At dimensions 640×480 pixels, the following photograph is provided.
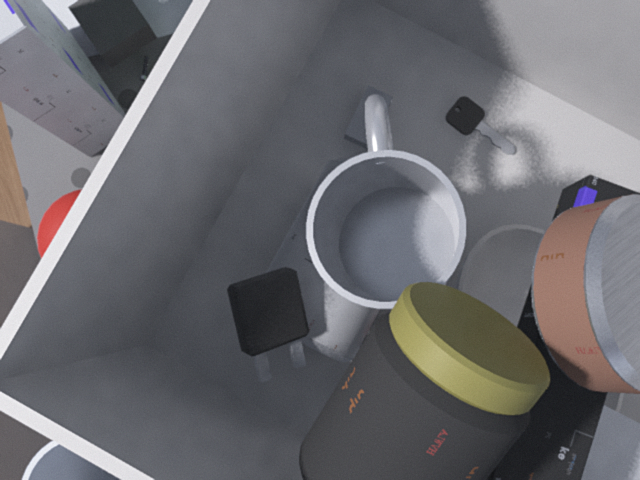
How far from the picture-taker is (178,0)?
1.574 ft

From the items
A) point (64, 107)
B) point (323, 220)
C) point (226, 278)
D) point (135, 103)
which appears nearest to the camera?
point (135, 103)

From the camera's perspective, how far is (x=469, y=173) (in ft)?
1.517

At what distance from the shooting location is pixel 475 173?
463 mm

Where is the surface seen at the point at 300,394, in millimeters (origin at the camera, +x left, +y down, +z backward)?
(13, 105, -448)

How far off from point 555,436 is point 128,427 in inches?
7.78

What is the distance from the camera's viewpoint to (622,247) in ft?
0.883

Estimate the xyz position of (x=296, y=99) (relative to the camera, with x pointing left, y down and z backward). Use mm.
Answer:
(17, -99, -468)

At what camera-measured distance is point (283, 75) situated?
426 millimetres

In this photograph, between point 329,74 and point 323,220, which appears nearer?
point 323,220

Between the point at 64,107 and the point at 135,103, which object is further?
the point at 64,107

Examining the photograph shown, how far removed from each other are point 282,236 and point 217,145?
11.2cm

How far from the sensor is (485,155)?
1.521ft

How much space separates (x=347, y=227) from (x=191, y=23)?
0.537 feet

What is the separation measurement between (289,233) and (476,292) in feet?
0.408

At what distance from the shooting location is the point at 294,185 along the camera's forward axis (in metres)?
0.462

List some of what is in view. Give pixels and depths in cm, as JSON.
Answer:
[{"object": "jar", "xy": [428, 394], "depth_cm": 23.7}, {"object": "mug", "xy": [384, 220], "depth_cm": 37.6}]

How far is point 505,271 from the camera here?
43.4 centimetres
